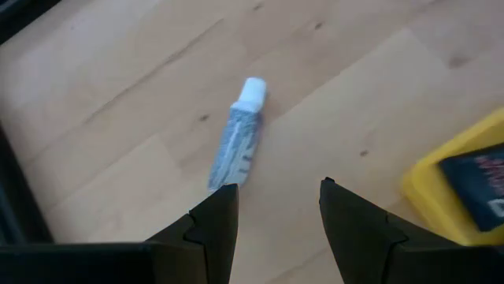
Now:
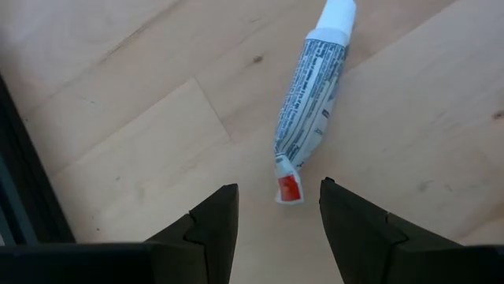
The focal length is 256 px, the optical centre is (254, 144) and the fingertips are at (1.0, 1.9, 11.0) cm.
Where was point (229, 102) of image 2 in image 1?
[182, 150]
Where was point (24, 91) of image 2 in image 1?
[25, 145]
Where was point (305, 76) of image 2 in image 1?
[229, 134]
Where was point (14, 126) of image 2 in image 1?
[17, 172]
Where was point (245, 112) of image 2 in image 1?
[194, 157]
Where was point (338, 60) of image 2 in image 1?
[251, 122]
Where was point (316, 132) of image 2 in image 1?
[240, 171]
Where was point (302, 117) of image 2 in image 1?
[227, 162]
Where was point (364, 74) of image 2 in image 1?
[277, 128]
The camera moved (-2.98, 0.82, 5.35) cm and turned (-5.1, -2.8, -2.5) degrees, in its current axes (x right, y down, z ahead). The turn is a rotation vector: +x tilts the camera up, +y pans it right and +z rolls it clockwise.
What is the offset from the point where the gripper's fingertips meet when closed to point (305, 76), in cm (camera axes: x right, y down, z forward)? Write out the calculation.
In image 1: (229, 134)
Lens distortion: small
Without the rotation = (229, 134) rotated by (5.1, 2.8, 2.5) degrees = (242, 110)
Shift in x = 242 - 305 = -63 px
Pixels from centre = 242 - 254 = -12 px
Depth = (focal length * move right - pixels from centre * move ahead) / shift = (256 * (-2.98) - (-12) * 5.35) / (-63) = (-762.88 - (-64.2)) / (-63) = -698.68 / (-63) = 11.1 cm
Right of the camera = (x - centre x) * depth / focal length = (305 - 254) * 11.1 / 256 = 2.2 cm
Down from the camera = (y - centre y) * depth / focal length = (76 - 144) * 11.1 / 256 = -2.9 cm
From the fingertips = (right, down, depth) - fingertips = (2.2, -2.9, 11.1) - (1.0, 1.9, 11.0) = (1.2, -4.8, 0.1) cm
Between the fingers? no
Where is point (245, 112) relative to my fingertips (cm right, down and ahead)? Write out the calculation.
In image 1: (194, 157)
Lens distortion: small
Without the rotation = (194, 157) rotated by (5.1, 2.8, 2.5) degrees = (207, 132)
Shift in x = 207 - 245 = -38 px
Pixels from centre = 207 - 254 = -47 px
Depth = (focal length * move right - pixels from centre * move ahead) / shift = (256 * (-2.98) - (-47) * 5.35) / (-38) = (-762.88 - (-251.45)) / (-38) = -511.43 / (-38) = 13.5 cm
Right of the camera = (x - centre x) * depth / focal length = (245 - 254) * 13.5 / 256 = -0.5 cm
Down from the camera = (y - centre y) * depth / focal length = (112 - 144) * 13.5 / 256 = -1.7 cm
From the fingertips = (right, down, depth) - fingertips = (-0.5, -1.7, 13.5) - (1.0, 1.9, 11.0) = (-1.5, -3.6, 2.5) cm
Between the fingers? no
